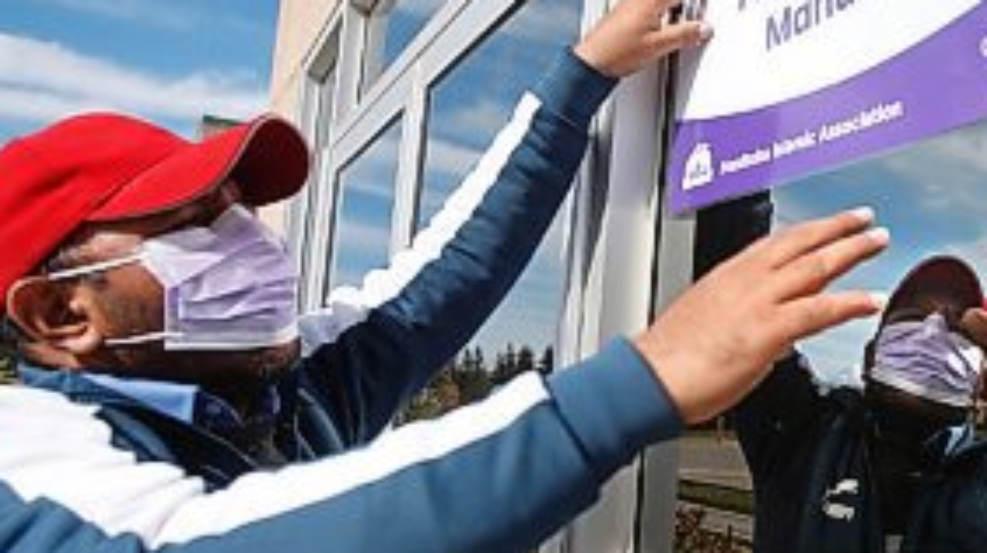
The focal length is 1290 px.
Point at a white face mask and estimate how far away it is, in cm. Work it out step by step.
Position in the image: (215, 285)
Edge pixels: (47, 274), (295, 292)
Apparent size = sqrt((295 - 47)**2 + (292 - 274)**2) = 249 px
True size ~ 18.4 cm
Depth = focal length * true size / apparent size = 1290 * 18.4 / 249 = 95.3 cm
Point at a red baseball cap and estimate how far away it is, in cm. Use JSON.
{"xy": [103, 187], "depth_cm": 93.0}
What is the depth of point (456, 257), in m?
1.227
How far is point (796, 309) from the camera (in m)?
0.698
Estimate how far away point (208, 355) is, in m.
0.963
